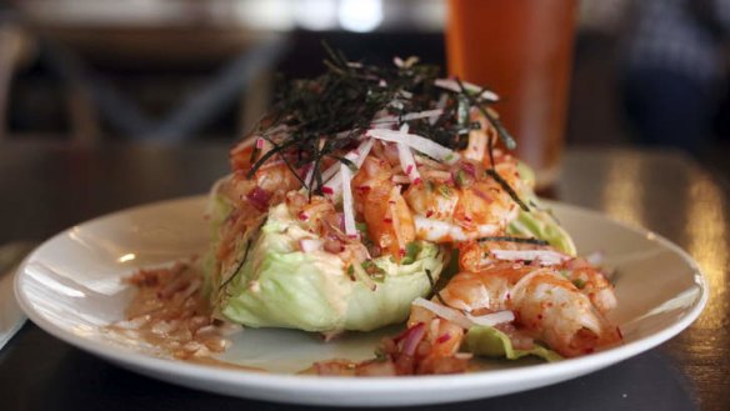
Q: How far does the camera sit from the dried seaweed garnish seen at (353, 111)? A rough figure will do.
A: Looks like 52cm.
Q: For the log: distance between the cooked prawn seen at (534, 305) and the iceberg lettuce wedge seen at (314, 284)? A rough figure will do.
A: Roughly 8cm in a straight line.
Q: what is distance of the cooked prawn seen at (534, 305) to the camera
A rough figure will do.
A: The cooked prawn seen at (534, 305) sits about 46cm away.
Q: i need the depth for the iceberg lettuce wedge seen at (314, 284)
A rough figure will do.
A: The depth is 46cm.
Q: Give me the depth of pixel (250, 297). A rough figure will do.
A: It's roughly 46cm from the lens.
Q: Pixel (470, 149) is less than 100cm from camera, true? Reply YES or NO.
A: YES
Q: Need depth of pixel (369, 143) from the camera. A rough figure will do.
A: Roughly 50cm from the viewpoint.
